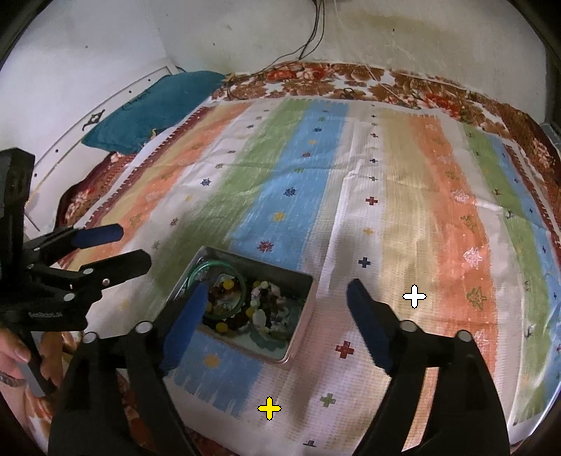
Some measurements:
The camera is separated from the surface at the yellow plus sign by 167 mm.
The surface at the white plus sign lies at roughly 223 mm from the camera.
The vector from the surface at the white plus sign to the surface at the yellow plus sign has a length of 214 mm.
